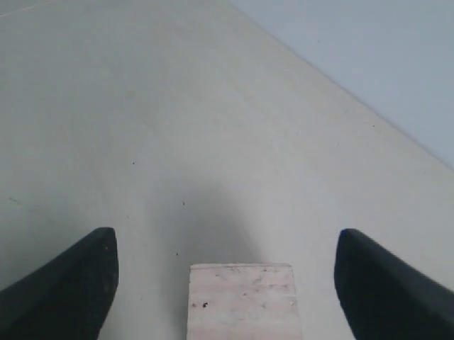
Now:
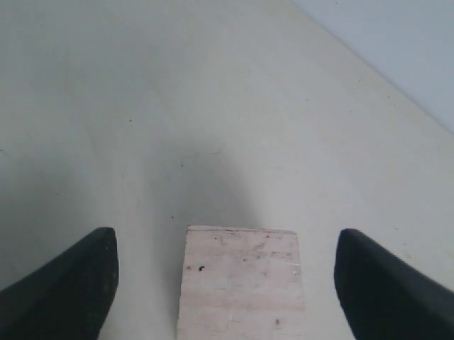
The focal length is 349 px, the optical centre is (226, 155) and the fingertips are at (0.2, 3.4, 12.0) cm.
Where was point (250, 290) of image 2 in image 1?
[251, 323]
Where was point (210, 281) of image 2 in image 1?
[214, 317]
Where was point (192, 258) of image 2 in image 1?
[196, 296]
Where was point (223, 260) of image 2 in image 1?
[224, 295]
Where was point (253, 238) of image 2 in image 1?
[252, 272]
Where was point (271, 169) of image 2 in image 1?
[267, 203]
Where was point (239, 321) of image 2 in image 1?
out of view
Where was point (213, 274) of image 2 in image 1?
[216, 310]
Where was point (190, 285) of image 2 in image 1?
[195, 321]
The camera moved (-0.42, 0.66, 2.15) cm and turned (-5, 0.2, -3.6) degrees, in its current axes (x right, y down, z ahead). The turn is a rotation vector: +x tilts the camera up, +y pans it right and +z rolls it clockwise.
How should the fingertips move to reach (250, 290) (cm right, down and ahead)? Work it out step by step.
In image 1: (251, 323)
Lens distortion: small
Corrected for the turn = (251, 323) rotated by (5, -0.2, 3.6) degrees = (240, 288)
Shift in x = 240 - 250 = -10 px
Pixels from centre = 240 - 226 = 14 px
Depth = (focal length * move right - pixels from centre * move ahead) / shift = (349 * (-0.42) - 14 * 2.15) / (-10) = (-146.58 - 30.1) / (-10) = -176.68 / (-10) = 17.7 cm
Right of the camera = (x - centre x) * depth / focal length = (250 - 226) * 17.7 / 349 = 1.2 cm
Down from the camera = (y - centre y) * depth / focal length = (290 - 155) * 17.7 / 349 = 6.8 cm
Offset = (right, down, depth) - fingertips = (1.2, 6.8, 17.7) - (0.2, 3.4, 12.0) = (1.0, 3.4, 5.7) cm
Between the fingers? no
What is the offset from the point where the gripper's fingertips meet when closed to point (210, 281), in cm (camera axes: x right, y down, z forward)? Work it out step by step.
In image 1: (214, 317)
Lens distortion: small
Corrected for the turn = (214, 317) rotated by (5, -0.2, 3.6) degrees = (204, 280)
Shift in x = 204 - 210 = -6 px, too small to triangulate
Depth by eye ≈ 17.5 cm
Right of the camera = (x - centre x) * depth / focal length = (210 - 226) * 17.5 / 349 = -0.8 cm
Down from the camera = (y - centre y) * depth / focal length = (281 - 155) * 17.5 / 349 = 6.3 cm
Offset = (right, down, depth) - fingertips = (-0.8, 6.3, 17.5) - (0.2, 3.4, 12.0) = (-1.0, 2.9, 5.5) cm
Between the fingers? no
